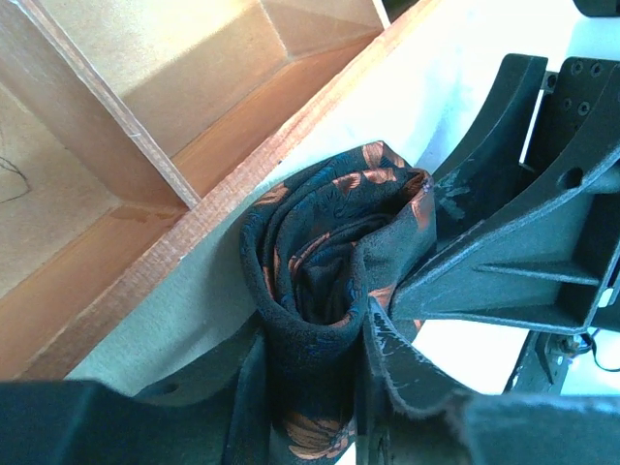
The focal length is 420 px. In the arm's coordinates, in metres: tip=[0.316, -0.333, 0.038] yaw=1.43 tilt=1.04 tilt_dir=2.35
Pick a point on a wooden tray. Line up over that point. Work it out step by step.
Wooden tray: at (46, 57)
Where the gripper would land: (274, 294)
Gap right in the picture ≈ -0.082 m
Gap up in the picture ≈ 0.061 m
Picture right, in the arm's axes = (cos(yaw), sin(yaw)) = (cos(1.43), sin(1.43)) = (0.140, 0.990)
Picture up, in the arm's axes = (-sin(yaw), cos(yaw)) = (-0.990, 0.140)
Move = gap right * picture right + gap up * picture up = -0.082 * (0.140, 0.990) + 0.061 * (-0.990, 0.140) = (-0.072, -0.073) m
Goal = tip + move = (0.316, -0.333) + (-0.072, -0.073) = (0.244, -0.406) m
Distance to move = sqrt((-0.072)^2 + (-0.073)^2) = 0.103 m
Lined up already (within 0.02 m)? 0.103 >= 0.02, so no
